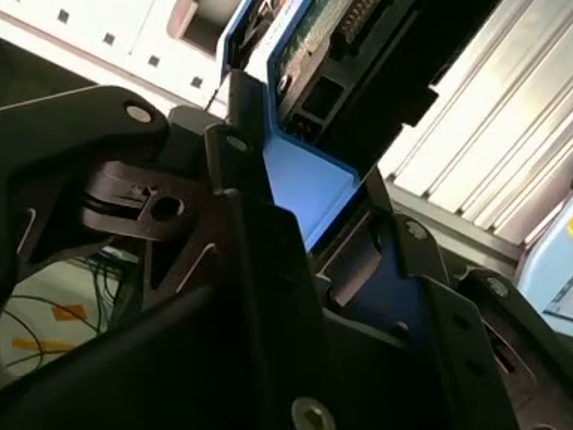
Which sits further from the lens, pixel (557, 357) or pixel (57, 297)?
(A) pixel (557, 357) (B) pixel (57, 297)
B

Which sits further from the lens, pixel (561, 344) or pixel (473, 150)?
(A) pixel (473, 150) (B) pixel (561, 344)
A

Which sits further from the lens, pixel (494, 181) or pixel (300, 64)?
(A) pixel (300, 64) (B) pixel (494, 181)
B

Work out how far pixel (181, 285) is from the camera's viewpoint.
(A) 10 cm (B) 1 cm (C) 3 cm (D) 5 cm
A

How far apart are pixel (300, 64) and pixel (494, 181) in real space, point to point?
(A) 21 cm (B) 46 cm (C) 10 cm (D) 5 cm
B

How far is pixel (473, 150) away from pixel (57, 297)?
(A) 126 cm (B) 80 cm (C) 198 cm
A

